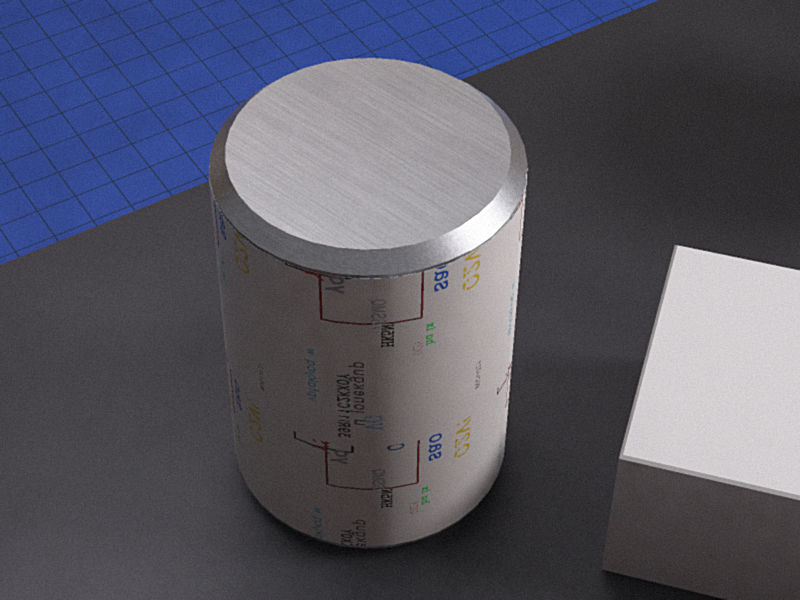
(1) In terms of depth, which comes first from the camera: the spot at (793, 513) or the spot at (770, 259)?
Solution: the spot at (793, 513)
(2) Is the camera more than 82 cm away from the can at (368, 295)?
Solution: nope
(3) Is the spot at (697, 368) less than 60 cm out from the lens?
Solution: yep
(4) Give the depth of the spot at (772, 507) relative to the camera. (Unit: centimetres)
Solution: 42.0 cm
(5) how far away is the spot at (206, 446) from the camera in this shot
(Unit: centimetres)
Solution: 48.5 cm
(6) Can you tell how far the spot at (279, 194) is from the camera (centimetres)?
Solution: 39.4 cm
